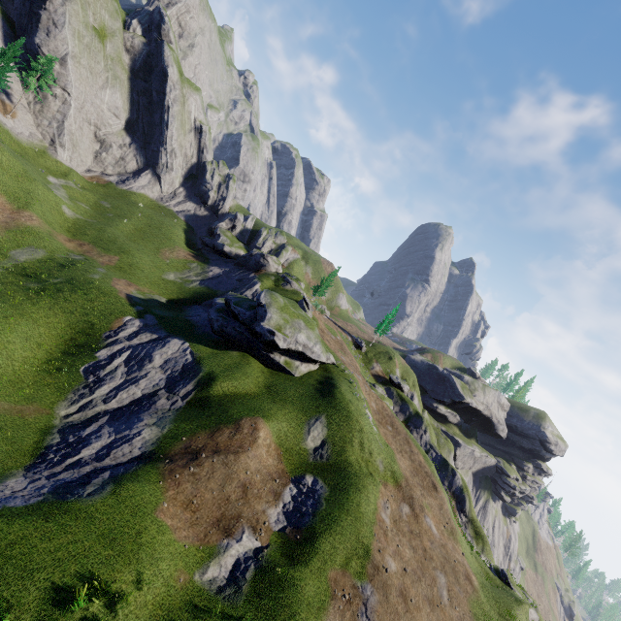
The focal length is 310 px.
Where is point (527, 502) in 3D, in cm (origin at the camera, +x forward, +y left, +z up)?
(7944, -5548, -4903)

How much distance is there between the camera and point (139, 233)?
180 feet

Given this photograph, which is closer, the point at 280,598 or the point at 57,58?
the point at 280,598

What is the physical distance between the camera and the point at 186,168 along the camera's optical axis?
71062 millimetres

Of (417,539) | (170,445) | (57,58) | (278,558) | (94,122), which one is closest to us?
(278,558)

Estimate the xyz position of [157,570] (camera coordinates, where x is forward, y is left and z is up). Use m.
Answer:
(14.75, 7.26, -12.33)

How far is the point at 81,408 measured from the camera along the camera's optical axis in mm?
25359

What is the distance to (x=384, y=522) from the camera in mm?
23844

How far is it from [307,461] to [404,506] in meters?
9.61

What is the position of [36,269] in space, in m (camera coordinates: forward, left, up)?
(34.84, 30.76, 4.63)

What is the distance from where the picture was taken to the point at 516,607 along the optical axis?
24.2m

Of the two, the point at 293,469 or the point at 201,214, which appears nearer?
the point at 293,469

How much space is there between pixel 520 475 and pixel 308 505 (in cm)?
7718

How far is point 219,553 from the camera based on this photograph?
17.3 metres

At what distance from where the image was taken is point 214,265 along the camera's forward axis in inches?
2303

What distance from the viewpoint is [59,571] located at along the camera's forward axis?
42.0 ft

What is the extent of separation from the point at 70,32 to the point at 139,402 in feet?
224

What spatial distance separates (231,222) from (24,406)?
5043 cm

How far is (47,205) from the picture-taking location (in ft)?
145

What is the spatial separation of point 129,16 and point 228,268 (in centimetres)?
6233

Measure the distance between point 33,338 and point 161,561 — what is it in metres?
24.3

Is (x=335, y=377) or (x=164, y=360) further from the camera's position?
(x=335, y=377)

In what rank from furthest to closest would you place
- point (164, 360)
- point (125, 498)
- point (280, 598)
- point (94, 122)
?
1. point (94, 122)
2. point (164, 360)
3. point (125, 498)
4. point (280, 598)
